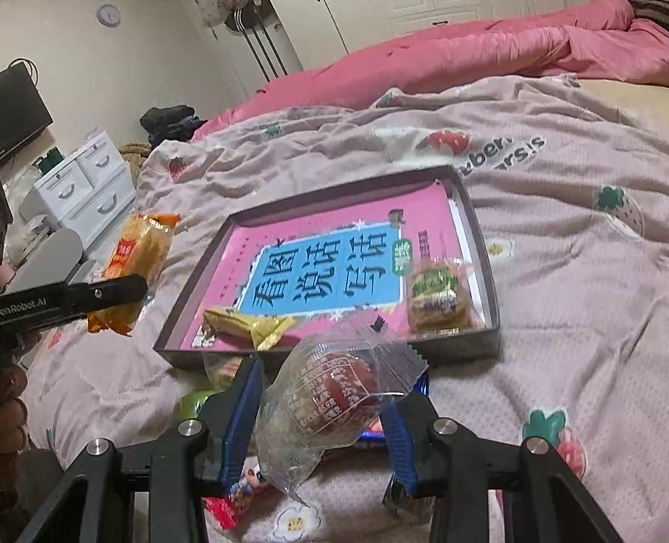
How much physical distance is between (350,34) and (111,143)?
190.7cm

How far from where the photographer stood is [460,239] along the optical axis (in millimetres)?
280

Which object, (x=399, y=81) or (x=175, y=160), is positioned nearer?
(x=399, y=81)

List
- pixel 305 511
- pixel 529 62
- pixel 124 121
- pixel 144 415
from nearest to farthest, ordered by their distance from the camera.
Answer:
1. pixel 305 511
2. pixel 144 415
3. pixel 529 62
4. pixel 124 121

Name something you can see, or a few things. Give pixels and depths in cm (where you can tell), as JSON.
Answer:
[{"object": "pink duvet", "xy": [505, 49], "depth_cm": 58.1}, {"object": "green-labelled cake pack", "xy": [438, 294], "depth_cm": 21.1}, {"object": "yellow bar", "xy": [247, 325], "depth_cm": 25.1}, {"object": "clear-wrapped red snack", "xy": [333, 393]}]

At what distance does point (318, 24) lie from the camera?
197.9 centimetres

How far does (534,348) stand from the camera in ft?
0.59

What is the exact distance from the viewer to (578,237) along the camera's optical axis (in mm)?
231

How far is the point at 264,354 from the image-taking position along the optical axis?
227 millimetres

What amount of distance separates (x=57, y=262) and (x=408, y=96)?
4.484ft

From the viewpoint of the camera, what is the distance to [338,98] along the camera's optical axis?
0.66m

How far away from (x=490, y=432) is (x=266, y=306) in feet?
0.75

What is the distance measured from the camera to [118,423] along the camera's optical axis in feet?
0.81

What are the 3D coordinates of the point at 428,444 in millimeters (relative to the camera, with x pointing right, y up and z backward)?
(25, -44, -72)

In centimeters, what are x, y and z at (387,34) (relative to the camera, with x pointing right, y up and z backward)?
(43.7, 185.6, -198.0)

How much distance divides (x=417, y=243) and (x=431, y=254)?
0.02 metres

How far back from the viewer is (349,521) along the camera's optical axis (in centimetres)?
14.6

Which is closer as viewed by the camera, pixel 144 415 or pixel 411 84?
pixel 144 415
